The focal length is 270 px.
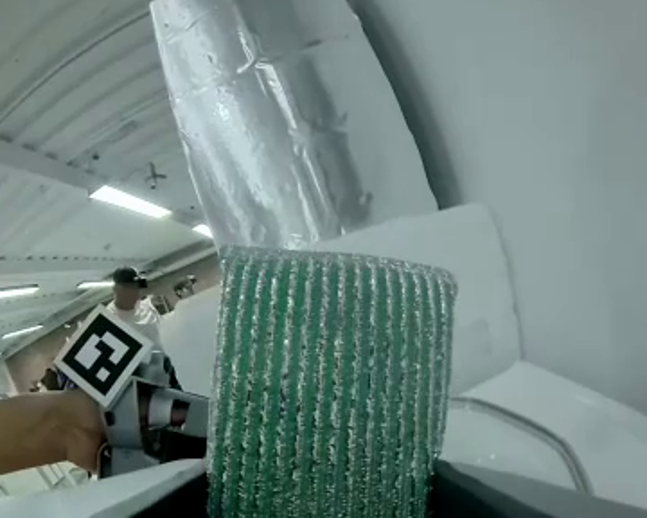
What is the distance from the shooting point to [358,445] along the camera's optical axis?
7.6cm

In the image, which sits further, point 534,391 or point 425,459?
point 534,391

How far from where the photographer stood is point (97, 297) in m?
4.258

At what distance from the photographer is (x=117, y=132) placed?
5.993ft

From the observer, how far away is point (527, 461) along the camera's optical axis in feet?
0.541

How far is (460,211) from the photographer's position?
1.218 feet

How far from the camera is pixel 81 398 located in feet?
0.506

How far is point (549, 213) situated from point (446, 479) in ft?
1.050

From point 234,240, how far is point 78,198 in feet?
9.158

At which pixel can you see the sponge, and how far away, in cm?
[326, 409], 8.1 cm

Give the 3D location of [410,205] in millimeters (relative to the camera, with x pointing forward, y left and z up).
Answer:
(437, -139, 88)

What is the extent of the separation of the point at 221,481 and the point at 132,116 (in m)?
2.477

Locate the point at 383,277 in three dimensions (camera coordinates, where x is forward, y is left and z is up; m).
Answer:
(0.102, -0.023, -0.007)

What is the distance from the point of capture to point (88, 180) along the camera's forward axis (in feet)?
6.677

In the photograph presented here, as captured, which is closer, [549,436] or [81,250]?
[549,436]

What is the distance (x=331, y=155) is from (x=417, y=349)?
401 millimetres

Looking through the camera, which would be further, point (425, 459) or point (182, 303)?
point (182, 303)

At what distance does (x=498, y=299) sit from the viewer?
13.95 inches
